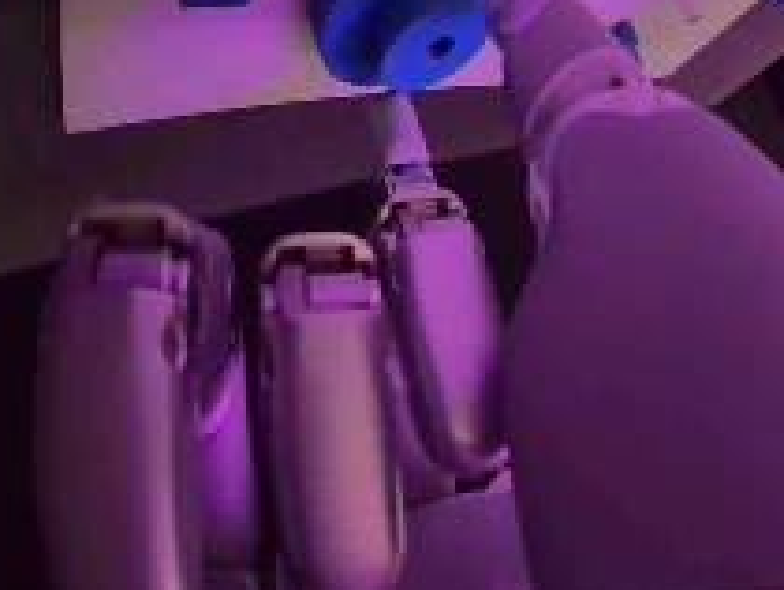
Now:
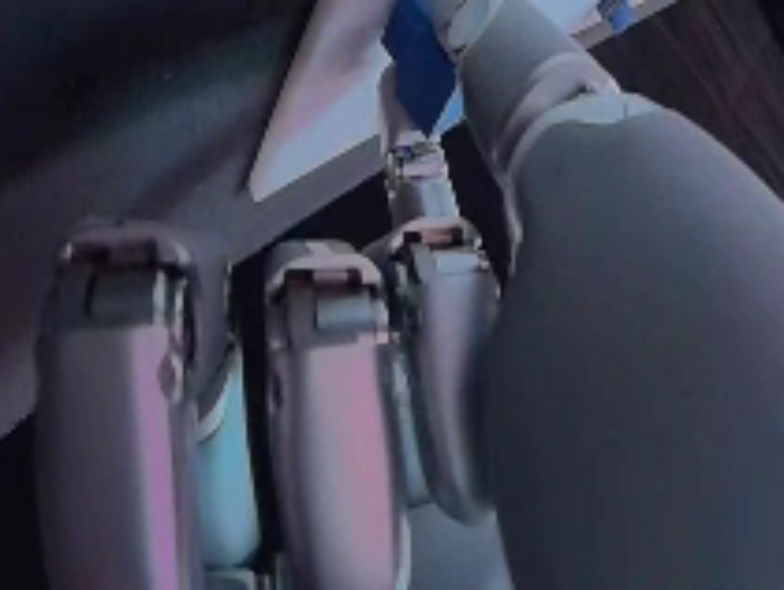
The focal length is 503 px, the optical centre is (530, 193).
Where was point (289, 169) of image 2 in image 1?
[124, 118]
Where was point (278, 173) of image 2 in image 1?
[102, 114]
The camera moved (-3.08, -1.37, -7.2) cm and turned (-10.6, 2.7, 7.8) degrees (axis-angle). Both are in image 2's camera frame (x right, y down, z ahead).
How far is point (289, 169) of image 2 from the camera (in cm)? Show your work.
In image 1: (124, 118)
Lens distortion: too large to triangulate
Estimated depth ≈ 17.6 cm
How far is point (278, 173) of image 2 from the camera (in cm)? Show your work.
In image 1: (102, 114)
Lens distortion: too large to triangulate
Estimated depth ≈ 16.8 cm
